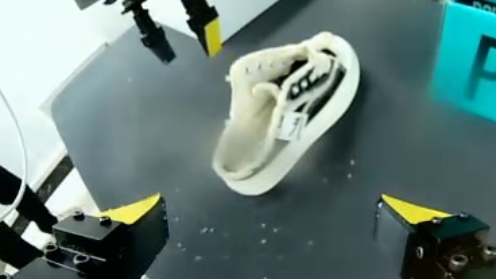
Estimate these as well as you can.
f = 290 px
Prompt: Let's figure out how wide the cream shoe is. [centimetres]
Response: My estimate is 13cm.

Prompt: Which is closer to where the photo was taken from, the cream shoe or the desk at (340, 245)?
Response: The closer one is the desk.

